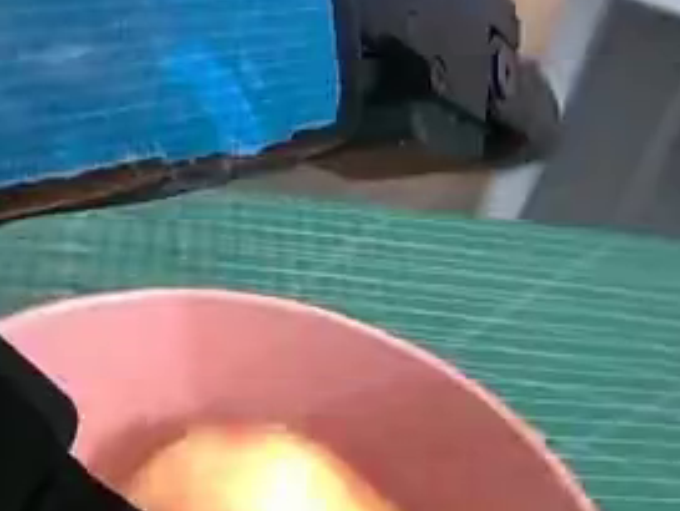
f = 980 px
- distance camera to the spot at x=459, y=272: 47.6 cm
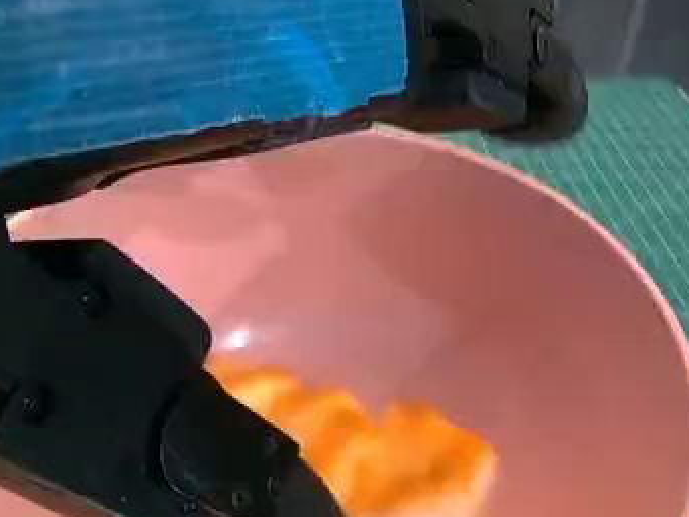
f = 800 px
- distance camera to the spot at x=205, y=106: 6.5 cm
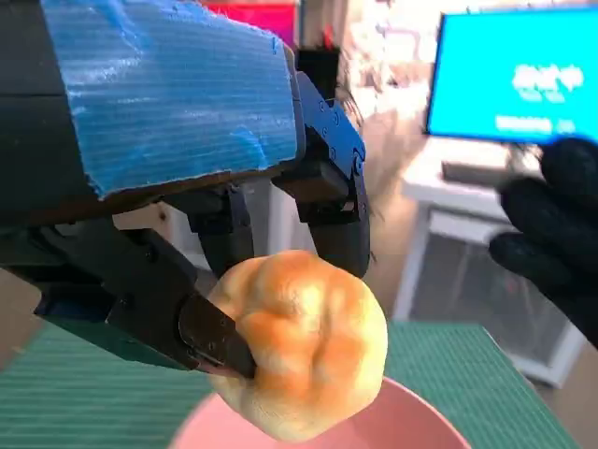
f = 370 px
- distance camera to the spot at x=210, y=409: 25.8 cm
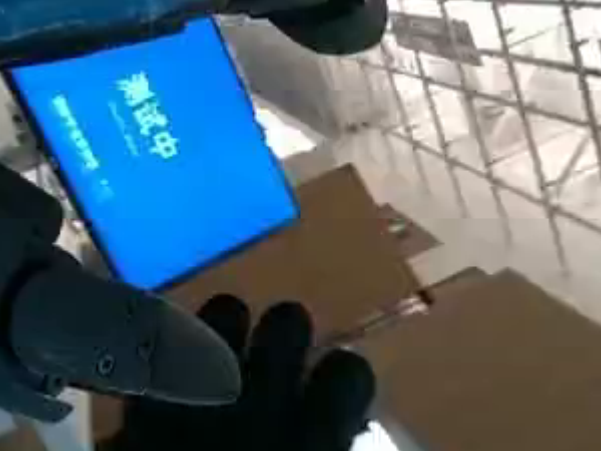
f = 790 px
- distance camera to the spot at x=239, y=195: 143.3 cm
